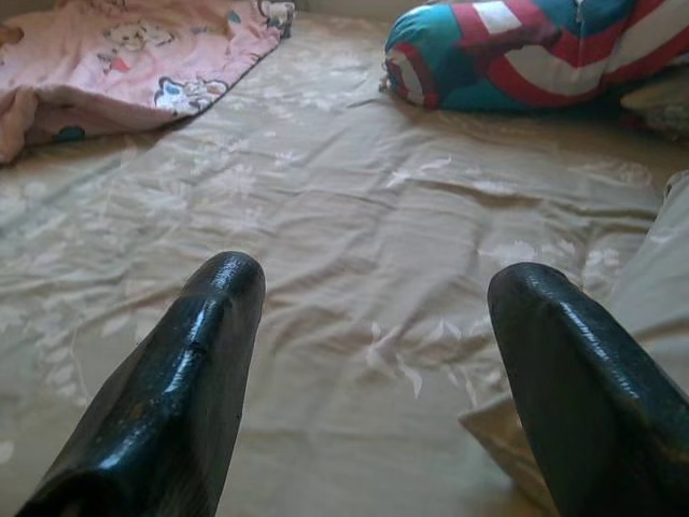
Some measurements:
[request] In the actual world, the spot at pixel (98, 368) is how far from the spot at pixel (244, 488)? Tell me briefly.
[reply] I get 19.8 centimetres.
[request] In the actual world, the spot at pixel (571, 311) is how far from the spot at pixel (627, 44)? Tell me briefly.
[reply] I get 88.8 centimetres.
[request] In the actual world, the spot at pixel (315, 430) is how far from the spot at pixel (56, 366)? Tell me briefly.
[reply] I get 27.0 centimetres.
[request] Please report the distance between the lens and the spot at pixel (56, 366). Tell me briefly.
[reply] It's 42.8 centimetres away.
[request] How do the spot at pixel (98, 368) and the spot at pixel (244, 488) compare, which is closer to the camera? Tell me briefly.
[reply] The spot at pixel (244, 488) is nearer the lens.
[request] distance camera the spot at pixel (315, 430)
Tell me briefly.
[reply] 39.3 centimetres or so.
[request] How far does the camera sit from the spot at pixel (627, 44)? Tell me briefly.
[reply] 73.6 centimetres, roughly.
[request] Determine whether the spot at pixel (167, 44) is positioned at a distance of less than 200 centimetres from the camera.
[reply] Yes
